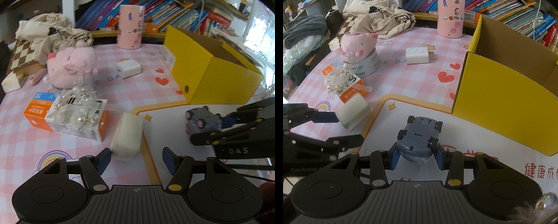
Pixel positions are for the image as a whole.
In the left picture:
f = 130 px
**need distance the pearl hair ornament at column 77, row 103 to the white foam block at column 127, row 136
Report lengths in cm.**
7.6

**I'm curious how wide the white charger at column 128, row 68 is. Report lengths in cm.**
5.7

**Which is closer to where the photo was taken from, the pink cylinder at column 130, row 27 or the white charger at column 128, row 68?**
white charger

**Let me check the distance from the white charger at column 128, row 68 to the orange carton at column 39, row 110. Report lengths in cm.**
20.2

